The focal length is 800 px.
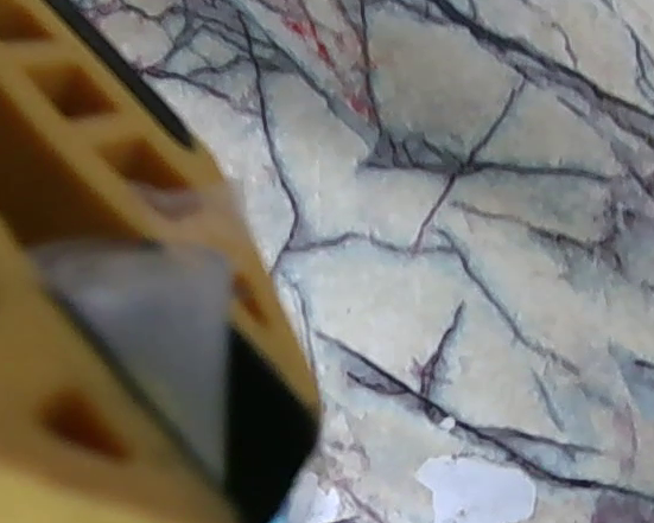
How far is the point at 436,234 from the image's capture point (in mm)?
265

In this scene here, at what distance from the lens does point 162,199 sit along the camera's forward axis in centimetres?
6.9

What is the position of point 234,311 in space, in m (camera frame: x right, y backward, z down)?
(-0.007, -0.061, 0.004)

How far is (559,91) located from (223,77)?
13.4cm

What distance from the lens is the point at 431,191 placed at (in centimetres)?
27.2

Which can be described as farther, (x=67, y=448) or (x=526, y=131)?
(x=526, y=131)

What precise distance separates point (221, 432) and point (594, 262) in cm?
21.3

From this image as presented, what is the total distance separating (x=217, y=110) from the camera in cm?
31.1

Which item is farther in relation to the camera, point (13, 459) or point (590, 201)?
point (590, 201)

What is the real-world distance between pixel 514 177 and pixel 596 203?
0.030m

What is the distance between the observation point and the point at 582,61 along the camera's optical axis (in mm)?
281

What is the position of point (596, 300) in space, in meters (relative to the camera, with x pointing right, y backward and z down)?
(0.086, -0.241, 0.013)

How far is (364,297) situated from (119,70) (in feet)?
0.612

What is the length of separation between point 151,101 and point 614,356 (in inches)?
7.50

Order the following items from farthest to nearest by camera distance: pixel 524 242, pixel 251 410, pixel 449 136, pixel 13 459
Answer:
pixel 449 136, pixel 524 242, pixel 251 410, pixel 13 459

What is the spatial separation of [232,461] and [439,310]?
202 mm

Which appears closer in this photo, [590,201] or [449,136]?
[590,201]

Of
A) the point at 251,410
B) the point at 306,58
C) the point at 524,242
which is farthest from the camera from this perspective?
the point at 306,58

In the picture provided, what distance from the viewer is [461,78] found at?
29.0cm

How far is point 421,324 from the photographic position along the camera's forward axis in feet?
0.828

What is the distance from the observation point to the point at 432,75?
0.294 metres

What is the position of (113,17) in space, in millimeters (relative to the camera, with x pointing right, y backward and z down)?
(-98, -352, -115)

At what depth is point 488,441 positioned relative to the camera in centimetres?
23.1
